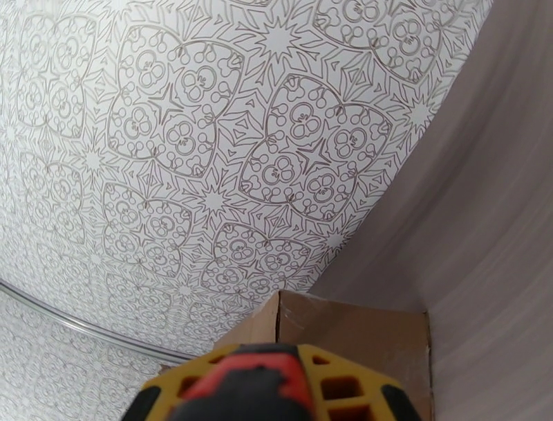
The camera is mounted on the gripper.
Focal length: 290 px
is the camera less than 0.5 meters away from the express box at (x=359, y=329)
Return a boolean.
true
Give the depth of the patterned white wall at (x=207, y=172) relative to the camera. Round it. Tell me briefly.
The depth is 0.40 meters.
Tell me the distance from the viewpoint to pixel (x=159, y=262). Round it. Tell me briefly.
About 0.52 meters from the camera.
